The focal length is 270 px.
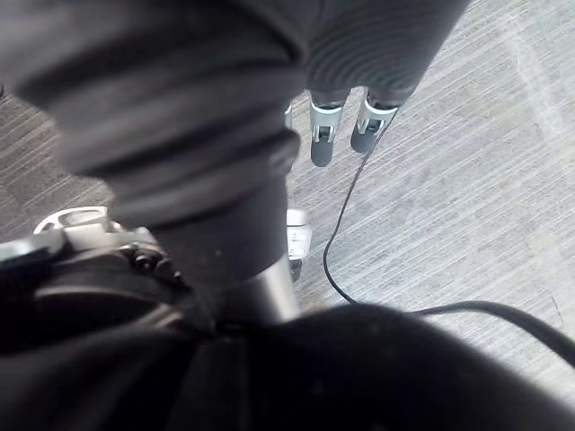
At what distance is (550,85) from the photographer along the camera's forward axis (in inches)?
25.14

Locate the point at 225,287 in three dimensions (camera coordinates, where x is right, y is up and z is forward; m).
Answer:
(-0.014, -0.016, 0.072)

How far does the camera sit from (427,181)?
65.9 cm

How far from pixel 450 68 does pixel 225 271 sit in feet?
2.588

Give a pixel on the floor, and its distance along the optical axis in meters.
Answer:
(467, 135), 0.647 meters

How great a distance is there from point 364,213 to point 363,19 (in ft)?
2.061

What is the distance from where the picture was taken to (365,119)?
0.467 ft

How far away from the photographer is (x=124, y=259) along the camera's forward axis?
0.185 metres

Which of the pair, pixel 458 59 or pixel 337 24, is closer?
pixel 337 24

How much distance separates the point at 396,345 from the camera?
0.198 ft

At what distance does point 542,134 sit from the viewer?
2.140ft

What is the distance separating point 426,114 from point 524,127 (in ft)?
0.810

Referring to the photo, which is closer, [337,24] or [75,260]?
[337,24]

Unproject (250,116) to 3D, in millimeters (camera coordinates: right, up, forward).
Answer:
(-6, 22, 55)

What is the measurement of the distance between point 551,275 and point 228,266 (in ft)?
3.160

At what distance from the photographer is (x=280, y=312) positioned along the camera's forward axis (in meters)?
0.082

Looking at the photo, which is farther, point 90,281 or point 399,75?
point 90,281

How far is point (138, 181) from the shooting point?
0.175 feet
